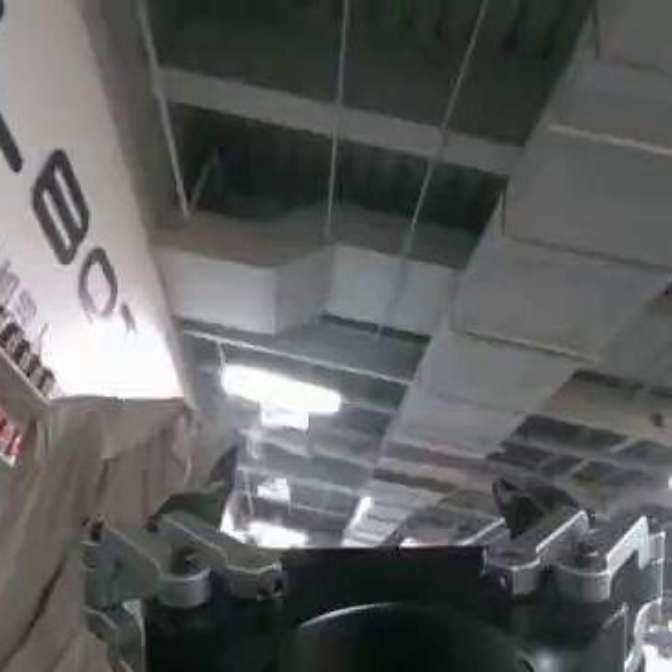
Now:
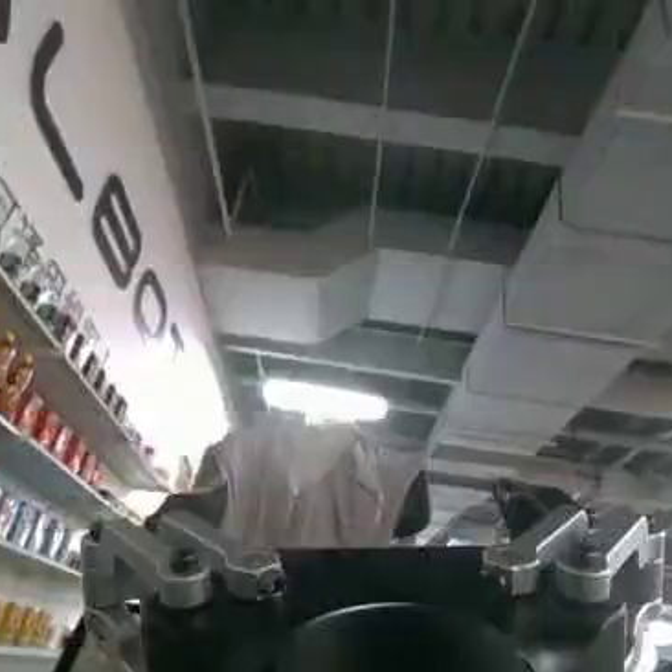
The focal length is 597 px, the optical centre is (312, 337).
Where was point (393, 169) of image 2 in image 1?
[351, 167]
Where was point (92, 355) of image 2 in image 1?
[14, 325]
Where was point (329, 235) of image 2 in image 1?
[287, 228]
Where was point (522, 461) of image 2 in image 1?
[472, 465]
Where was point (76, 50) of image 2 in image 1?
[21, 26]
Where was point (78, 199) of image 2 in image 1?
[16, 171]
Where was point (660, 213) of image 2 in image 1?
[594, 229]
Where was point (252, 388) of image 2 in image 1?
[211, 375]
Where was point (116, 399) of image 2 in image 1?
[41, 370]
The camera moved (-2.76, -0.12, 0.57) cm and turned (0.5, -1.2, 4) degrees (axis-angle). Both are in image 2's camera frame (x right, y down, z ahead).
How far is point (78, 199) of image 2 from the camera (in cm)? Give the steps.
Match in image 1: (16, 171)
Lens distortion: small
With the camera's turn undone = (16, 171) rotated by (-0.5, 1.2, -4) degrees = (22, 199)
Parallax in x = 22 − 78 = -56 px
Pixels from centre = 22 − 312 = -290 px
Depth = (focal length × move right − pixels from centre × move ahead) / parallax = (597 × (-2.76) − (-290) × 0.57) / (-56) = (-1647.72 − (-165.3)) / (-56) = -1482.42 / (-56) = 26.5 cm
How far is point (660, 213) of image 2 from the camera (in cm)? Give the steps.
Match in image 1: (594, 229)
Lens distortion: small
With the camera's turn undone = (594, 229) rotated by (-0.5, 1.2, -4) degrees = (601, 213)
Parallax in x = 601 − 660 = -59 px
Pixels from centre = 601 − 312 = 289 px
Depth = (focal length × move right − pixels from centre × move ahead) / parallax = (597 × (-2.76) − 289 × 0.57) / (-59) = (-1647.72 − 164.73) / (-59) = -1812.45 / (-59) = 30.7 cm
